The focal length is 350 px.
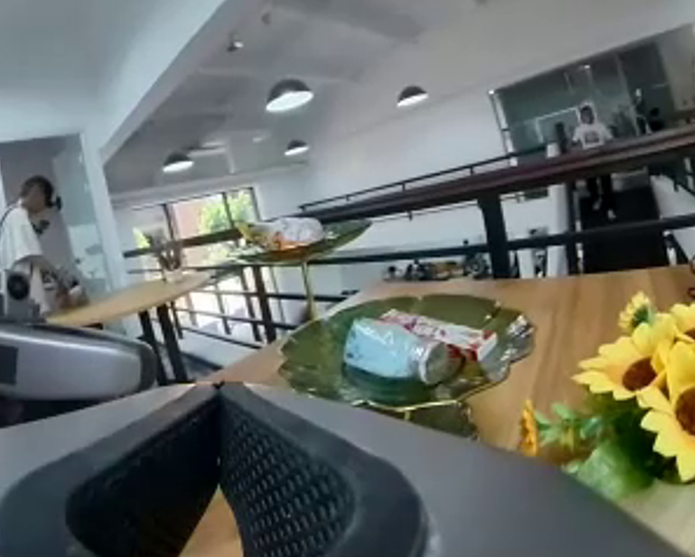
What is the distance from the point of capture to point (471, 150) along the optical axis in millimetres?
5710

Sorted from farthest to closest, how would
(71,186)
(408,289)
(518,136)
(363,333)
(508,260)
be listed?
(518,136) → (71,186) → (508,260) → (408,289) → (363,333)

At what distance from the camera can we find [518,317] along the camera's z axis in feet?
0.97

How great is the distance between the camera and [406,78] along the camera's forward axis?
5538 millimetres

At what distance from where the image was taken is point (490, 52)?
490.8 centimetres

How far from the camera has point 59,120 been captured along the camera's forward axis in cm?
244.0

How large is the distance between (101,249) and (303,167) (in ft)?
15.01

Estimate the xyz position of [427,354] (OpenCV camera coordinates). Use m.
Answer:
(0.056, 0.053, 0.263)

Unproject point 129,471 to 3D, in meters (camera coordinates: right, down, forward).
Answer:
(-0.040, 0.041, 0.060)

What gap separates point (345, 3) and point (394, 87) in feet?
6.44

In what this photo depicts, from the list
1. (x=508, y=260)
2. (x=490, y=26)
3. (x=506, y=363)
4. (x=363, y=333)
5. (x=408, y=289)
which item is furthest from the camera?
(x=490, y=26)

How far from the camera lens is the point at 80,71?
253.2 centimetres

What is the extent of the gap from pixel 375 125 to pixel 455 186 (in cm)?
536.4

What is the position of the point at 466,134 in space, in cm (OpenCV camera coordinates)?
(200.8, -220.0, 562.6)

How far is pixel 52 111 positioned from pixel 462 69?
5.73m

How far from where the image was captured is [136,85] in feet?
7.06

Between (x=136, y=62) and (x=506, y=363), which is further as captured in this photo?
(x=136, y=62)

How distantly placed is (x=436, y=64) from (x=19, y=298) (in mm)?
6372

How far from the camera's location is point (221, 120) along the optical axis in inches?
212.02

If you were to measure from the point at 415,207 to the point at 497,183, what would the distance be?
12.06 inches

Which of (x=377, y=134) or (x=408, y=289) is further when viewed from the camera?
(x=377, y=134)

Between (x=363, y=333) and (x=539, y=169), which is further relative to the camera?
(x=539, y=169)

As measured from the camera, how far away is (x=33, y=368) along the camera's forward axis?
0.12 metres
